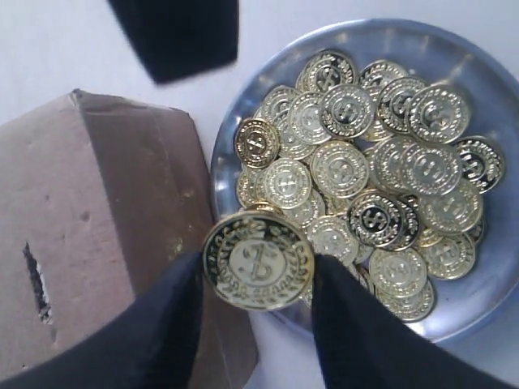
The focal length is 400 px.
Question: What distance is the plate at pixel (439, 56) from the robot's fingertips? I need it in m. A rough figure will do. Use a full sentence.
Answer: The distance separating the plate from the fingertips is 0.18 meters.

